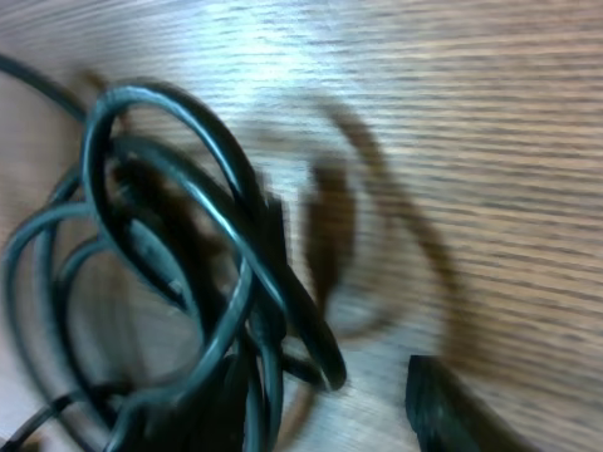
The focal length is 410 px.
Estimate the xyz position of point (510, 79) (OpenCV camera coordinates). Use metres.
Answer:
(0.041, -0.029, 0.077)

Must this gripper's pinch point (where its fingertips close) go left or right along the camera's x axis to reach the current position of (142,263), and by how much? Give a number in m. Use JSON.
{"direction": "left", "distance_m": 0.055}

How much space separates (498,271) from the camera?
0.087 m

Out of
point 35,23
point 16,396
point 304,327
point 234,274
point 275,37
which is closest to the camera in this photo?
point 304,327

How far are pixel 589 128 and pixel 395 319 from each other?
0.061 meters

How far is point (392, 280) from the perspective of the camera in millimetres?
101

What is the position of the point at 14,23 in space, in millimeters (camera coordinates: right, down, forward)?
(-109, -77, 163)

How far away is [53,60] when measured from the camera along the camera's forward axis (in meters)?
0.155

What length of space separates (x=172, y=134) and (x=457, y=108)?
0.281 ft

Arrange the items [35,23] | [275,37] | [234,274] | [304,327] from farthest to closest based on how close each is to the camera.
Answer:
1. [35,23]
2. [234,274]
3. [275,37]
4. [304,327]

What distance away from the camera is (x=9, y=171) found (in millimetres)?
191

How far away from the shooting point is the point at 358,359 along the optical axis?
112mm

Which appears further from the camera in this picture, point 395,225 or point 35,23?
point 35,23

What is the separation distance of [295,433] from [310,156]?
8.9 cm

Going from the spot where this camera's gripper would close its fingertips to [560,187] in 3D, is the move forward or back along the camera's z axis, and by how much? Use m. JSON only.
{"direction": "back", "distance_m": 0.018}

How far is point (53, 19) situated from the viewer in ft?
0.491

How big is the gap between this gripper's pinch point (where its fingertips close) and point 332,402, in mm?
32

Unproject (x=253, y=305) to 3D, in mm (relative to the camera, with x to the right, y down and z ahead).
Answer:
(-11, 18, 92)

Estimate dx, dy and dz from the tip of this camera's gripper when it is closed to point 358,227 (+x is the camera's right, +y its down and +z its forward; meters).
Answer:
(0.007, -0.034, 0.008)

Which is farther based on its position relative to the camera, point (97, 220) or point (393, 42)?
point (97, 220)

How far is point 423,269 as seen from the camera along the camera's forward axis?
9.6 centimetres

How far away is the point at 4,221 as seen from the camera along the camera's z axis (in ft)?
0.672

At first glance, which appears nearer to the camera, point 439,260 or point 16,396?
point 439,260

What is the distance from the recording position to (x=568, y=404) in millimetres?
84

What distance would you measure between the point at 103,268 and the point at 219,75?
97 millimetres

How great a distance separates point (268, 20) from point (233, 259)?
0.068 m

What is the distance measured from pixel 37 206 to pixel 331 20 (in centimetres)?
15.7
